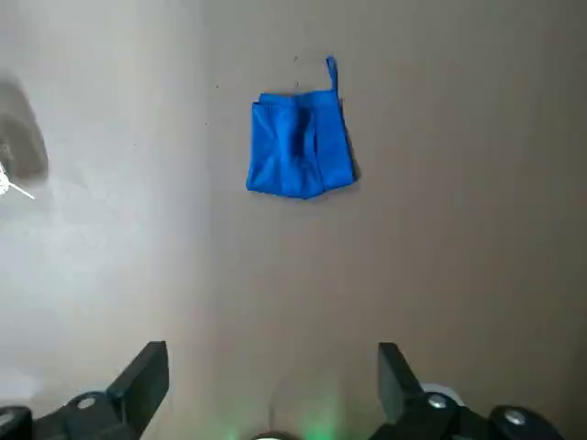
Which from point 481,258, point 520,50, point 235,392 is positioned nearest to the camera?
point 520,50

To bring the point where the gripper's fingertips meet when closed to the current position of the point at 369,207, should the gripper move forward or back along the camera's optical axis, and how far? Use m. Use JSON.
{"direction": "forward", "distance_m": 0.410}

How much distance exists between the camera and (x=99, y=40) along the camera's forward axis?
50.4 cm

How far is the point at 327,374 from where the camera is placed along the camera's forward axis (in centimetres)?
64.4

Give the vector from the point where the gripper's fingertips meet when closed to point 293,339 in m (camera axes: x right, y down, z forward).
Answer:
(0.007, 0.154, 0.470)

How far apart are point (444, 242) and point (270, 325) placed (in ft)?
1.069

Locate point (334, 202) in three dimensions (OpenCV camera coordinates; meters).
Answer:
(0.063, -0.031, 0.563)

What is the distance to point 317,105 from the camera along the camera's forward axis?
0.523 metres

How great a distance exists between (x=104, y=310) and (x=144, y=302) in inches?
2.91

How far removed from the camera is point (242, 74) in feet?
1.691

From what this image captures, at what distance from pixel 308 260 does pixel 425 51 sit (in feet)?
1.181

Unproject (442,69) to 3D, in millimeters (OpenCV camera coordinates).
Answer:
(215, -222, 514)

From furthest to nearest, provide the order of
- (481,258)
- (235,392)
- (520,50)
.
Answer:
(235,392) → (481,258) → (520,50)

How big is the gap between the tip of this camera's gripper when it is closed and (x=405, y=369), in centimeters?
6.0

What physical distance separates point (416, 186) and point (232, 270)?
328 mm

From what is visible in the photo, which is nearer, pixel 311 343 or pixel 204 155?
pixel 204 155

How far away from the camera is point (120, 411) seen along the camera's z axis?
0.337 ft

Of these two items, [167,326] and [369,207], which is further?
[167,326]

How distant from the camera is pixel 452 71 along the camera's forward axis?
0.515m

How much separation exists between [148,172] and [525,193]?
0.595 meters

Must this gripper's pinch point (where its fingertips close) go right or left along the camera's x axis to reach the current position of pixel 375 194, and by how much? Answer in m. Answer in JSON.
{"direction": "right", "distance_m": 0.136}

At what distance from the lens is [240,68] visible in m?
0.513

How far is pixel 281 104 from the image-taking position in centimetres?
50.4

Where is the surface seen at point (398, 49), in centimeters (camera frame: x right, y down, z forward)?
(14.9, -24.8, 50.7)

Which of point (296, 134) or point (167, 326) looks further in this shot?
point (167, 326)

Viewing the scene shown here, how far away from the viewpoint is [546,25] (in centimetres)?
50.0

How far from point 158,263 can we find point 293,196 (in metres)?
0.254
